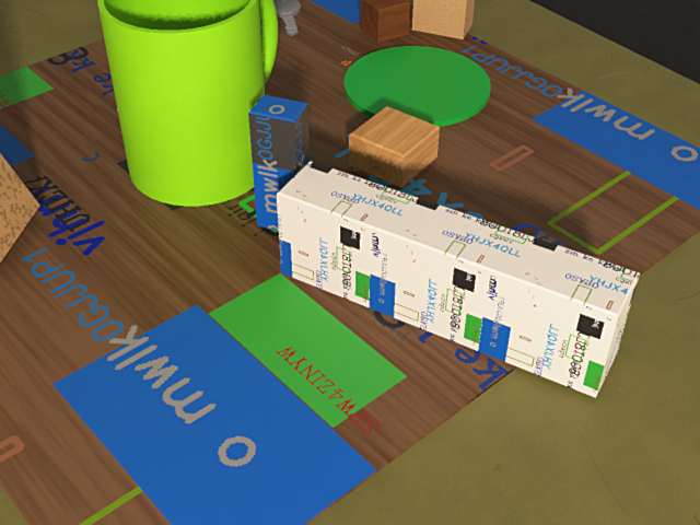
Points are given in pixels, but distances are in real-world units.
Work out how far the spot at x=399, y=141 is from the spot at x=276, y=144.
8.9 cm
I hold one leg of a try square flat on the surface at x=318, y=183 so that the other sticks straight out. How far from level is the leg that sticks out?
90°
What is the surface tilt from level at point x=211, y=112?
90°
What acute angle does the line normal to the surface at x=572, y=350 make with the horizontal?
0°
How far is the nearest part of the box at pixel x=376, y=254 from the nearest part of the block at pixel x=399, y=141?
6.3 cm
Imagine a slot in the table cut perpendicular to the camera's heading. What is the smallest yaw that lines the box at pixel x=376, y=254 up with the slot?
30°
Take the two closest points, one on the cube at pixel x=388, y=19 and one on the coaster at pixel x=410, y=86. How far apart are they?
1.5 cm
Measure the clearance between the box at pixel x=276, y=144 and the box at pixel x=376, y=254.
0.8 cm
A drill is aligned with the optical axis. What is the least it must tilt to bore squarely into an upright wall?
42°
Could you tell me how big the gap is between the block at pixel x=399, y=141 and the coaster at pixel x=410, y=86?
1.5 cm
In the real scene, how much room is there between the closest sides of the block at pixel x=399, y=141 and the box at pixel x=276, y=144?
5.0 cm
